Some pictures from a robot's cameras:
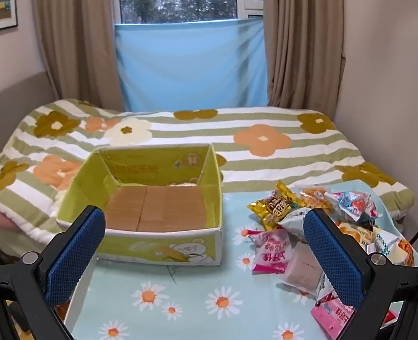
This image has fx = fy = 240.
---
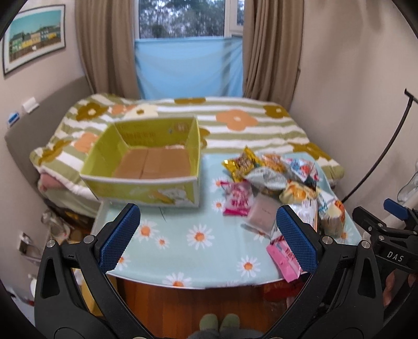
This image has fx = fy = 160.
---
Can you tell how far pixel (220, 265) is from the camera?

29 centimeters

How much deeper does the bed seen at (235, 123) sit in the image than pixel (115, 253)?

100 centimeters

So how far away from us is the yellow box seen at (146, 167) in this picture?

50 centimeters

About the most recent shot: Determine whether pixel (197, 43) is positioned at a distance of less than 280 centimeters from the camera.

yep

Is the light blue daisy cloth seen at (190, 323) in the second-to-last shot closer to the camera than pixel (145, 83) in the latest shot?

yep

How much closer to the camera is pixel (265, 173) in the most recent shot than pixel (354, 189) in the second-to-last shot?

19 centimeters

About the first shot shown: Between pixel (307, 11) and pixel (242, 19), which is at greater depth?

pixel (242, 19)

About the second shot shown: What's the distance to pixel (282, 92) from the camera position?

137 centimeters

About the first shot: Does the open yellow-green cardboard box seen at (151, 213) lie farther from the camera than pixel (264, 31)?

nope

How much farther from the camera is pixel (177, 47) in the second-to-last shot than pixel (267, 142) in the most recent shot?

54 centimeters

